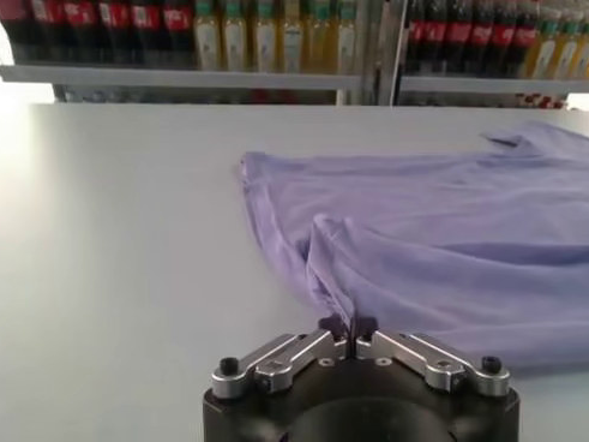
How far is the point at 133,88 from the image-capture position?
3.922 feet

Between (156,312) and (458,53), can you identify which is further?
(458,53)

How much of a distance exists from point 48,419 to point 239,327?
0.100m

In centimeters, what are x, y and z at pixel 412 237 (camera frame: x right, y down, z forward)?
(9.5, 1.3, 31.0)

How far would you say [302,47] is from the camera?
1045mm

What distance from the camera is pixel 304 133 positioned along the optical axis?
0.504m

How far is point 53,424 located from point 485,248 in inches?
11.44

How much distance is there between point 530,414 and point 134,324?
0.743 ft

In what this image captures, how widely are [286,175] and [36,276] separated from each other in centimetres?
21.7

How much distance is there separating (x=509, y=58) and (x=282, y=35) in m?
0.680

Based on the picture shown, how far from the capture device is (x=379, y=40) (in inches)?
37.80

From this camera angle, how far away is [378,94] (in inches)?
39.78

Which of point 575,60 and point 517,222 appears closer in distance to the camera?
point 517,222

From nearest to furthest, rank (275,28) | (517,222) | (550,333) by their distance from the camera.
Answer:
(550,333)
(517,222)
(275,28)

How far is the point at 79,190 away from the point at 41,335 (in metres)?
0.171

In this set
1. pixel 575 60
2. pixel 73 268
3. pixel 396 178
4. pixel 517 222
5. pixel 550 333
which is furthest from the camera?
pixel 575 60

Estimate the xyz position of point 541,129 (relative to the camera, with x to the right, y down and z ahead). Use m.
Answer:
(0.357, -0.133, 0.540)

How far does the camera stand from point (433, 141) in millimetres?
507

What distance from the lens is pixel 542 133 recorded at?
529 mm

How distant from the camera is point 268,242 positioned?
0.308 meters

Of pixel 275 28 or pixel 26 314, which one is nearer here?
pixel 26 314

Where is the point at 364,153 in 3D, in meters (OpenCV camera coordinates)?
(0.083, -0.080, 0.463)

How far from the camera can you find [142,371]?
0.215m
